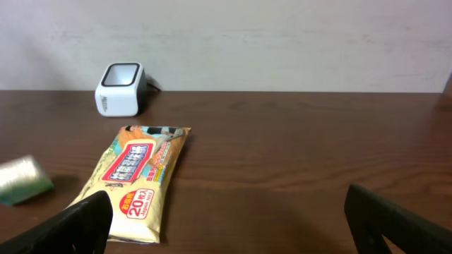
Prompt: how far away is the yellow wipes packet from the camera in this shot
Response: 29.1cm.

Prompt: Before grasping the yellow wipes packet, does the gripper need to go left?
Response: Yes.

